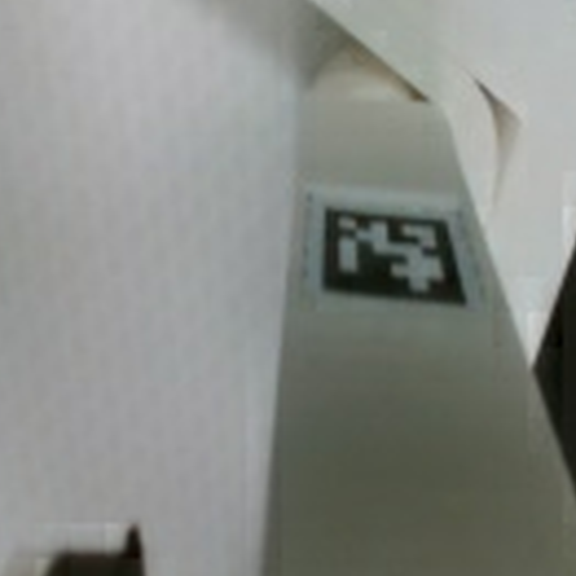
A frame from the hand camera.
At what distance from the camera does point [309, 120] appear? 15.1 centimetres
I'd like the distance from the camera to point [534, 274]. 16.3 centimetres
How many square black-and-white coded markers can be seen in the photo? There is one coded marker.
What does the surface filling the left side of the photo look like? It is a pale, whitish surface with a faint texture.
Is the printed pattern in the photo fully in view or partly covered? Fully in view
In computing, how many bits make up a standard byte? Eight bits
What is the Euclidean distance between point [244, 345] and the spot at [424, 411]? 12.3 centimetres
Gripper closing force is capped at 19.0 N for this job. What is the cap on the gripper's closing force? 19.0 N
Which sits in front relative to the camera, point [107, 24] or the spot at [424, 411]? the spot at [424, 411]
